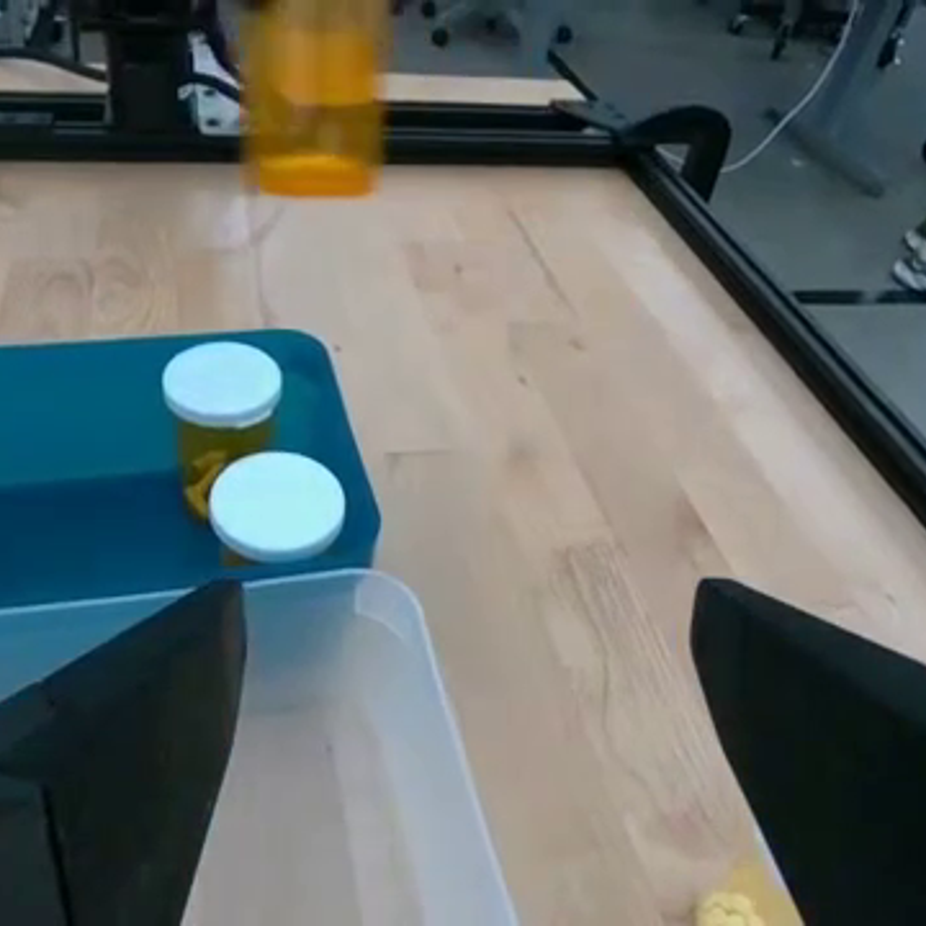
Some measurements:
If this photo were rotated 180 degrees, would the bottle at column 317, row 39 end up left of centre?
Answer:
no
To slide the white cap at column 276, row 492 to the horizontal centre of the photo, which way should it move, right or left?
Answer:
right
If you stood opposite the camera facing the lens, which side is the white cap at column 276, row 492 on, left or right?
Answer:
right
